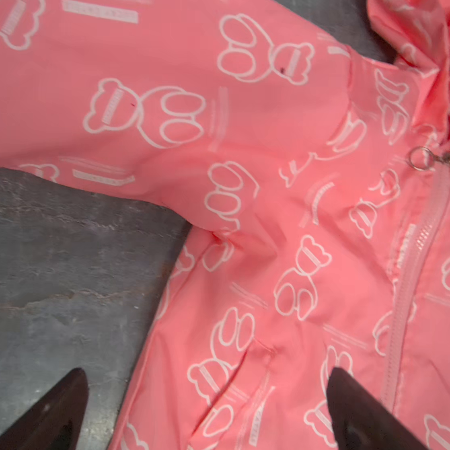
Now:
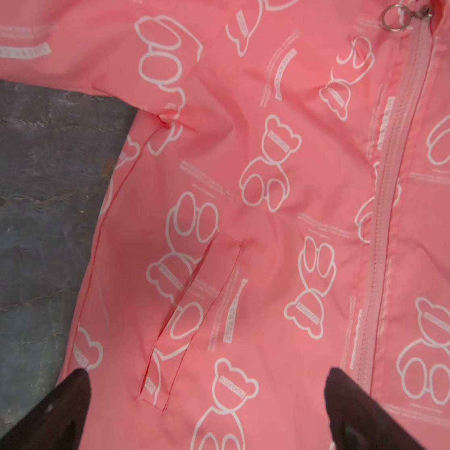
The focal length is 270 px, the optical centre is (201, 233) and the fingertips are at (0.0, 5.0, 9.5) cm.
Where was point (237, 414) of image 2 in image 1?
out of view
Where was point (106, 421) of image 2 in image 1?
out of view
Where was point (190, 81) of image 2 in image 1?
[245, 214]
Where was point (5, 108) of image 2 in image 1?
[84, 212]
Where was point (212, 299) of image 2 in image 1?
[243, 403]
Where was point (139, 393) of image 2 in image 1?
out of view
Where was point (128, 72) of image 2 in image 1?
[196, 202]
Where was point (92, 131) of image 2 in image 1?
[153, 236]
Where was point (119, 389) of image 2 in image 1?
out of view
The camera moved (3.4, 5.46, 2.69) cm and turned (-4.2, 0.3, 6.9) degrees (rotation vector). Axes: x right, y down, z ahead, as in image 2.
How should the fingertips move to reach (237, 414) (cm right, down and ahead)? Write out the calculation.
Match in image 1: out of view, so can't triangulate
Depth ~ 16.9 cm
Right of the camera ~ 2.2 cm
Down from the camera ~ 10.6 cm
From the fingertips = (right, down, depth) - fingertips = (2.2, 10.6, 16.9) - (0.0, 5.0, 9.5) = (2.2, 5.6, 7.4) cm
Is that point where the fingertips would close? no
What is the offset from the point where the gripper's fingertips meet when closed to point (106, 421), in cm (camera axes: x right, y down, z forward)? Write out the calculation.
Match in image 1: out of view, so can't triangulate
Depth ~ 15.3 cm
Right of the camera ~ -5.4 cm
Down from the camera ~ 10.0 cm
From the fingertips = (right, down, depth) - fingertips = (-5.4, 10.0, 15.3) - (0.0, 5.0, 9.5) = (-5.4, 5.0, 5.8) cm
Is that point where the fingertips would close? no
